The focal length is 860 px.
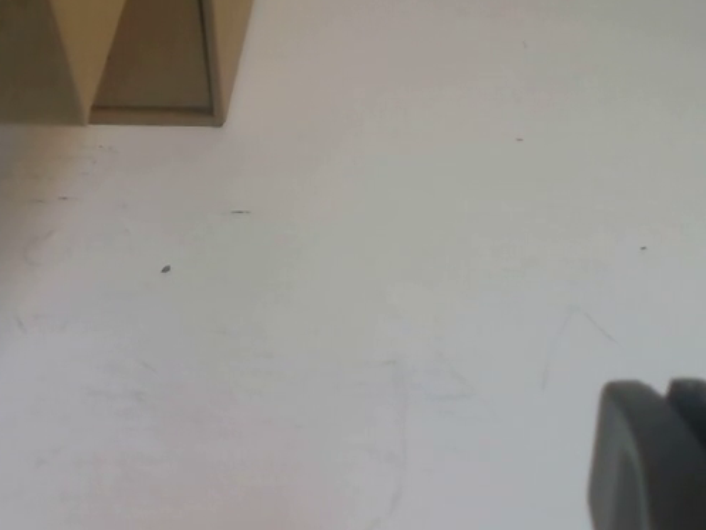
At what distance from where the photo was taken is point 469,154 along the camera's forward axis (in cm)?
40.4

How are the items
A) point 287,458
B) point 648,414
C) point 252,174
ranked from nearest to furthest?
point 648,414 < point 287,458 < point 252,174

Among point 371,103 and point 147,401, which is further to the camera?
point 371,103

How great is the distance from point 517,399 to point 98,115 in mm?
257

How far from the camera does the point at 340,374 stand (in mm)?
298

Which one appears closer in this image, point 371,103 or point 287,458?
point 287,458

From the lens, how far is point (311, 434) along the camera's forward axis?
278mm

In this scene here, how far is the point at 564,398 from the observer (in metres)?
0.290

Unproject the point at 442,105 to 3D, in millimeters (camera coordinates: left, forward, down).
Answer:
(-45, 437, -81)

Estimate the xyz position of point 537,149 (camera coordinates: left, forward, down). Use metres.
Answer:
(-0.086, 0.406, -0.054)

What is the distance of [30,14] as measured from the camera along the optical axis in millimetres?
172

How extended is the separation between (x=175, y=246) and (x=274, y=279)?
0.154 feet

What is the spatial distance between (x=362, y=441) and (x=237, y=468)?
4.1cm

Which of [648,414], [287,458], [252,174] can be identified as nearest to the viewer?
[648,414]

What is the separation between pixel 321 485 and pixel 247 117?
0.223 metres

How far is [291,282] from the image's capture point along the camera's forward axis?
33.5 cm

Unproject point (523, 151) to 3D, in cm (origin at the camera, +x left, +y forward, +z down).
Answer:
(-8.0, 40.6, -5.3)

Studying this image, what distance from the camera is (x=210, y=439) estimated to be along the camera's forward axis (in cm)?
27.6

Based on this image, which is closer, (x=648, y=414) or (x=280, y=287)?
(x=648, y=414)

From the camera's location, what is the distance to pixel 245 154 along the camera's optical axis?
40.4 cm

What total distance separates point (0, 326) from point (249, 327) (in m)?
0.092

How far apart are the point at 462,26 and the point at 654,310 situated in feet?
0.805

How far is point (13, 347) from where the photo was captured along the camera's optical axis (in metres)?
0.308
